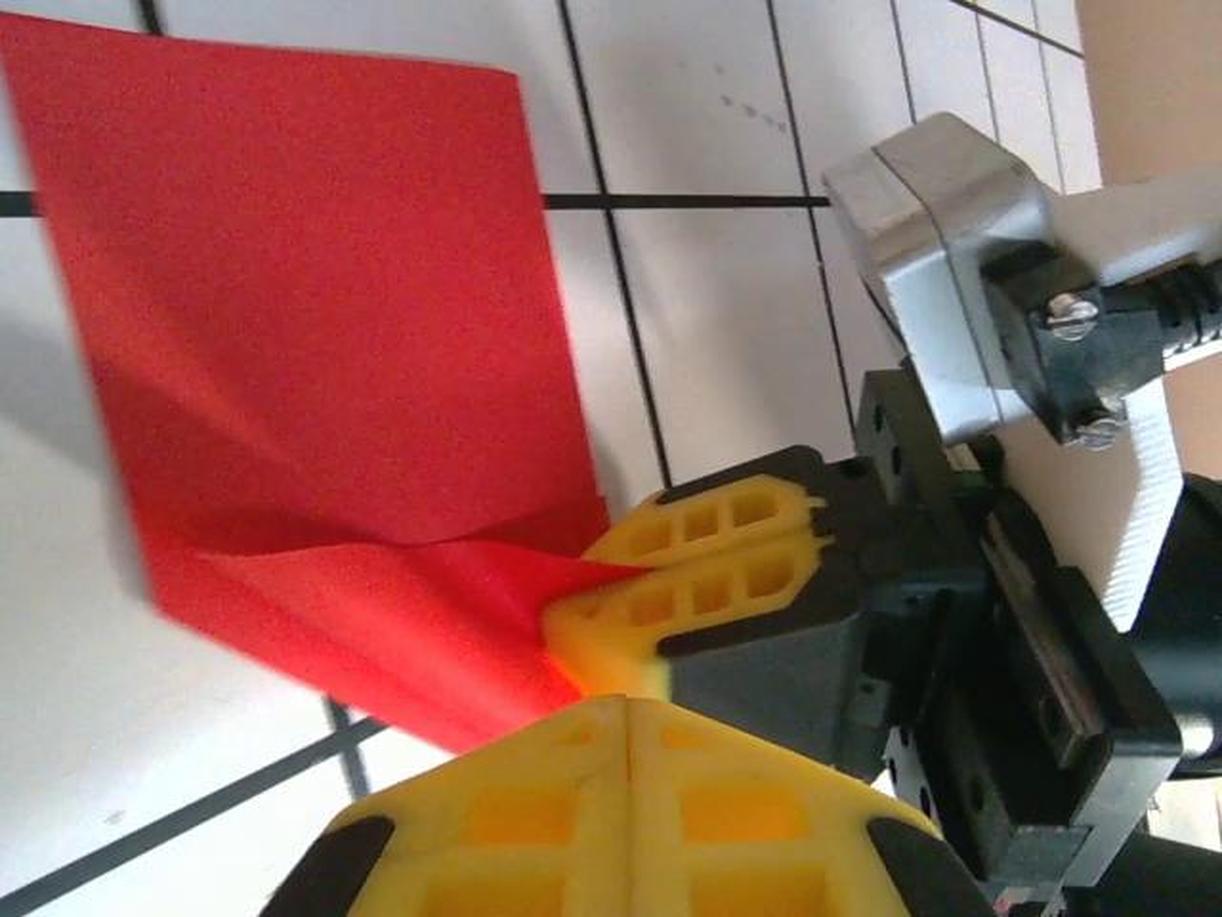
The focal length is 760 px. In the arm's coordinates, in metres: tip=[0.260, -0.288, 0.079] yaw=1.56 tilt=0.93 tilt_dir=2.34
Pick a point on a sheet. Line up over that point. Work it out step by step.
Sheet: pixel (325, 325)
Spot straight below the gripper: (370, 679)
Offset right in the image ≈ -0.012 m
Offset up in the image ≈ 0.067 m
Image right, in the arm's axes = (cos(yaw), sin(yaw)) = (cos(1.56), sin(1.56)) = (0.011, 1.000)
Image up, in the arm's axes = (-sin(yaw), cos(yaw)) = (-1.000, 0.011)
Move = offset right × image right + offset up × image up = -0.012 × (0.011, 1.000) + 0.067 × (-1.000, 0.011) = (-0.067, -0.011) m
Target = tip + move = (0.260, -0.288) + (-0.067, -0.011) = (0.193, -0.299) m
Length of the move = √((-0.067)² + (-0.011)²) = 0.068 m
Lined up already (within 0.02 m)? 0.068 ≥ 0.02, so no
